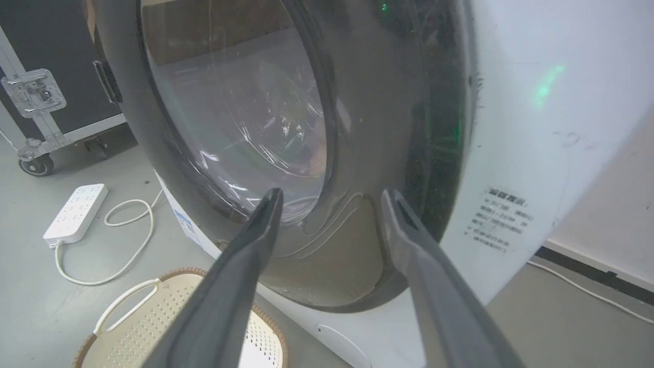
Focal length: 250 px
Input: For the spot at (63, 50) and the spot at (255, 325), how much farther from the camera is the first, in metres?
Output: 0.278 meters
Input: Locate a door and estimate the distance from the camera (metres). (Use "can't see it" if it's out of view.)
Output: (357, 128), 0.144 meters
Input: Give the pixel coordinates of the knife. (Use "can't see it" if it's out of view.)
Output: can't see it
